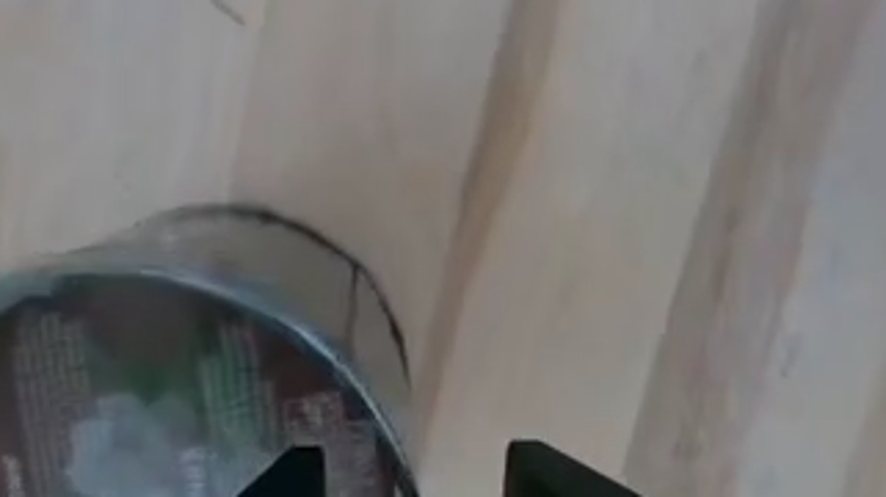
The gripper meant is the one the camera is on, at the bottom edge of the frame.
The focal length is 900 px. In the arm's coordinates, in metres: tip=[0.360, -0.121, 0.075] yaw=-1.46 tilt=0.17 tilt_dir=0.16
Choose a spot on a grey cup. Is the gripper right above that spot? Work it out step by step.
Grey cup: at (111, 462)
Where the gripper would land: (384, 369)
Gap right in the image: about -0.036 m
Gap up in the image: about 0.002 m
Image right, in the arm's axes = (cos(yaw), sin(yaw)) = (cos(-1.46), sin(-1.46)) = (0.111, -0.994)
Image up, in the arm's axes = (-sin(yaw), cos(yaw)) = (0.994, 0.111)
Move = gap right * image right + gap up * image up = -0.036 * (0.111, -0.994) + 0.002 * (0.994, 0.111) = (-0.002, 0.036) m
Target = tip + move = (0.360, -0.121) + (-0.002, 0.036) = (0.358, -0.085) m
Length of the move = sqrt((-0.002)^2 + 0.036^2) = 0.036 m
Lined up (within 0.02 m)? 0.036 >= 0.02, so no
